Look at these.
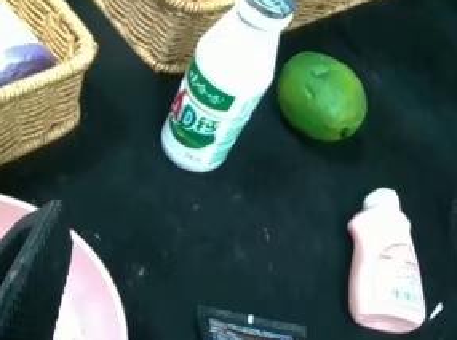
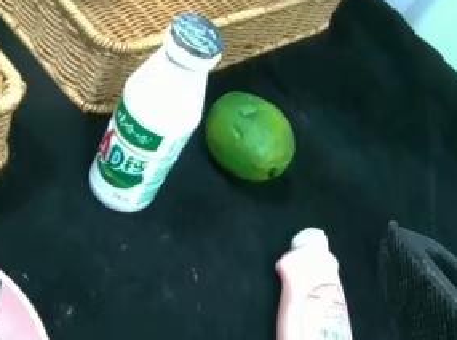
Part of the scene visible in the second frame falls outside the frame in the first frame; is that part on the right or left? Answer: right
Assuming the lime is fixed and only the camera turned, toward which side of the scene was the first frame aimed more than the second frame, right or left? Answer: left
